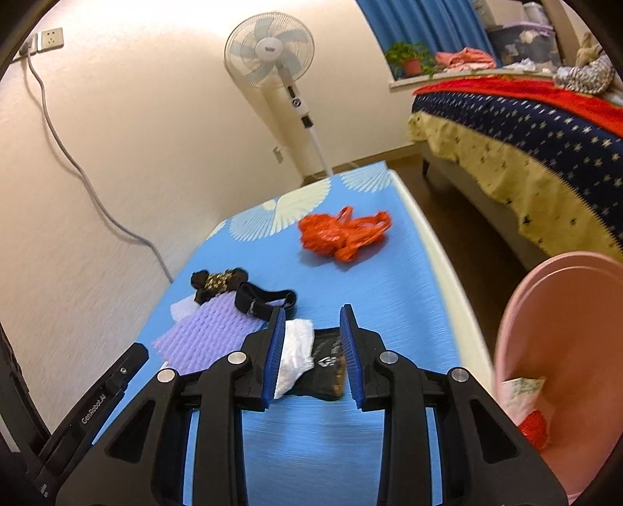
What's the depth of the white tissue at (x=298, y=345) in this frame? Round it. 0.19 m
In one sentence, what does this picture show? It shows a gripper over a blue-covered table scattered with bags and wrapping, in a room with a bed, a standing fan and a pink bin.
From the camera, how far is the surface at (x=319, y=286)? Round it. 0.28 m
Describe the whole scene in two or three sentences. A black gripper with blue inner pads reaches over a blue-covered surface holding a crumpled orange-red plastic bag, some purple bubbly wrap, a crumpled white item, a black packet and dark straps. A white standing fan is near the wall behind it, and a pink bin with some rubbish inside is on the right. Further back are a bed with a star-patterned cover, a potted plant and a blue curtain.
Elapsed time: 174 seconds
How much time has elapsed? 174 seconds
I'm wondering how far the surface at (x=337, y=363) is from the white tissue at (x=298, y=345). Round it. 0.04 m
